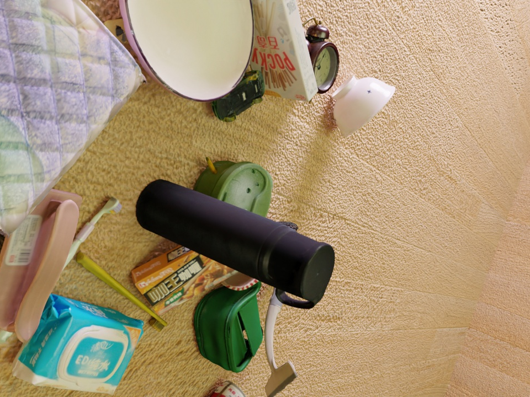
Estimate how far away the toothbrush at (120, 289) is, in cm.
62.7
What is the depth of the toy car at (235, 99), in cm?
66.5
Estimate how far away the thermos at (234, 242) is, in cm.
56.7
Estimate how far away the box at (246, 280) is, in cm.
78.2
